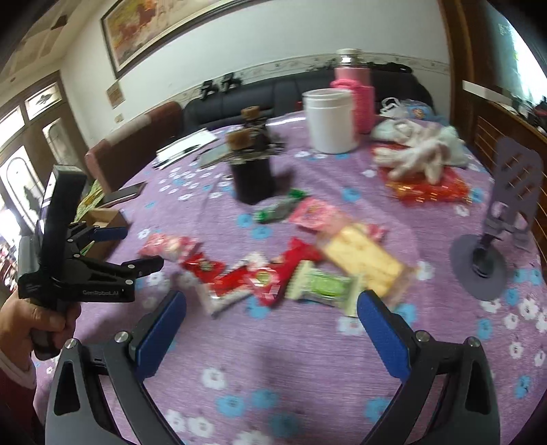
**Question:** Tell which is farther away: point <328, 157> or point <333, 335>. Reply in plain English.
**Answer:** As for point <328, 157> and point <333, 335>, the farther away is point <328, 157>.

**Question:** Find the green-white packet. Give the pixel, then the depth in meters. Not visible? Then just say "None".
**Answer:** <325, 285>, 0.149 m

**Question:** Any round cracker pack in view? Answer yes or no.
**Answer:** no

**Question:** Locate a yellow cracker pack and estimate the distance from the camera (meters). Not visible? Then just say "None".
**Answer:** <362, 257>, 0.155 m

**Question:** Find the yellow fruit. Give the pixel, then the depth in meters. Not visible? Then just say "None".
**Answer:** None

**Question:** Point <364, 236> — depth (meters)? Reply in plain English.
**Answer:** Point <364, 236> sits 0.164 m from the camera.

